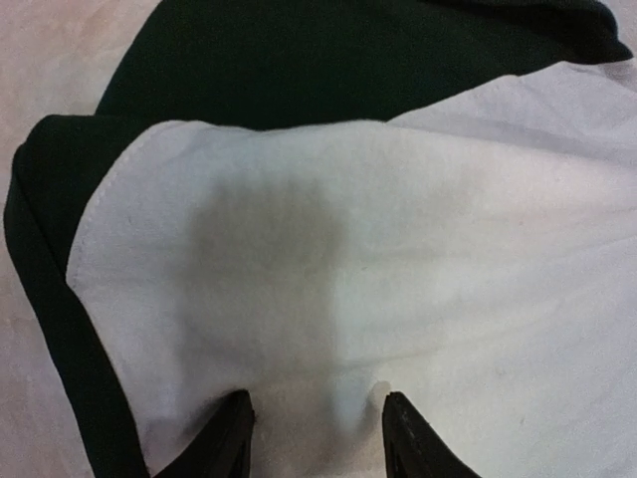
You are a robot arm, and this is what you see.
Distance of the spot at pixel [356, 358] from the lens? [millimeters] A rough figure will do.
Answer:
103
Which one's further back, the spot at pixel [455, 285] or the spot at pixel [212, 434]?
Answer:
spot at pixel [455, 285]
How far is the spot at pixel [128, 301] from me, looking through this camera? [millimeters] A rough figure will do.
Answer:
95
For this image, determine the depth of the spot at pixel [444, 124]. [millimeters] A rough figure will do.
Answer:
113
